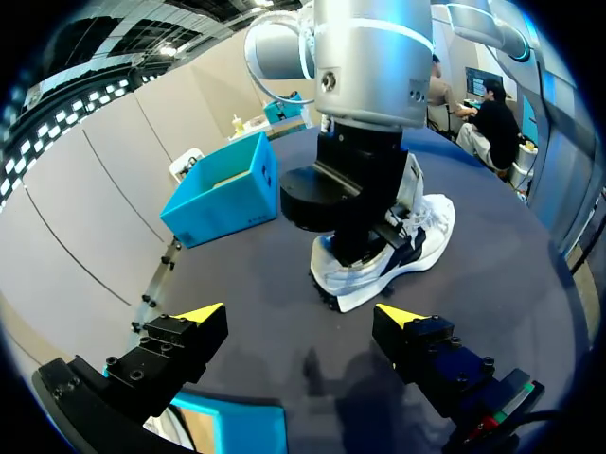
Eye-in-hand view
From the camera's viewpoint, the closer of the spot at 332,163 and the spot at 377,354 is the spot at 332,163.
The spot at 133,266 is at a depth of 1.45 m.
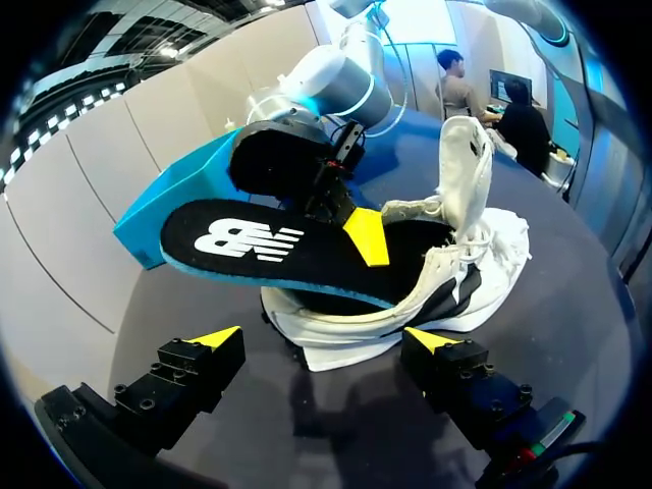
From the camera's viewpoint, the closer of the spot at 403,306 and the spot at 253,260 is the spot at 253,260.
The spot at 257,347 is at a depth of 0.22 m.
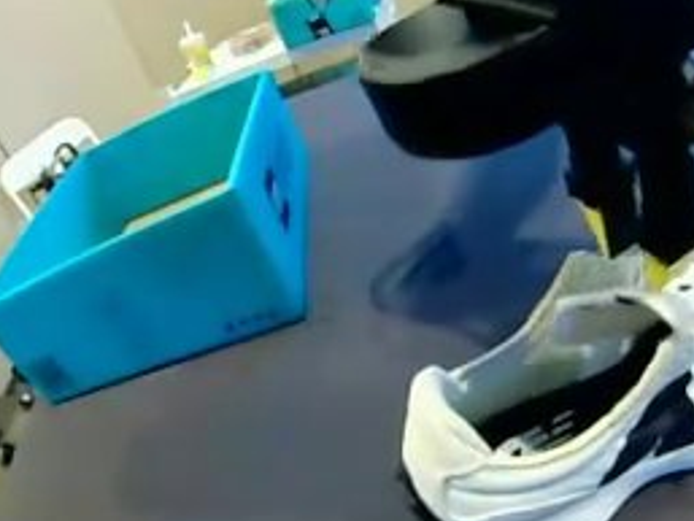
From the camera's viewpoint, the closer of the spot at 225,495 and the spot at 536,381 is the spot at 536,381.
The spot at 179,28 is at a depth of 2.45 m.
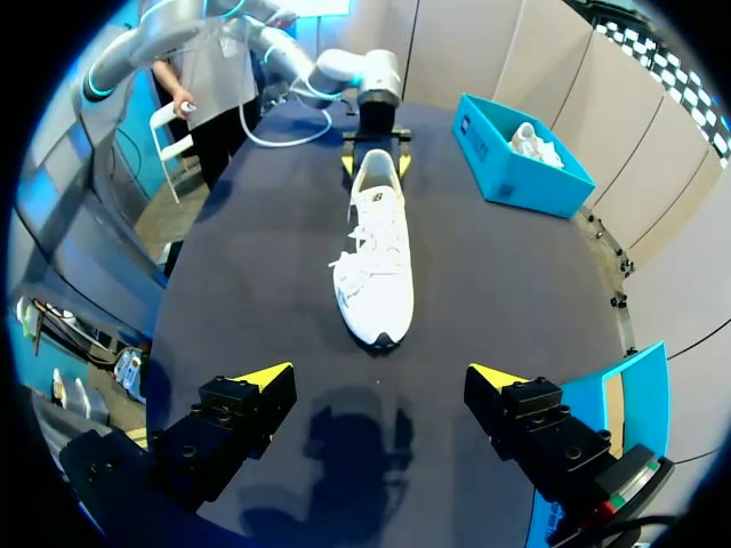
From the camera's viewpoint, the closer of the spot at 488,347 and the spot at 490,280 is the spot at 488,347.
The spot at 497,311 is at a depth of 0.36 m.
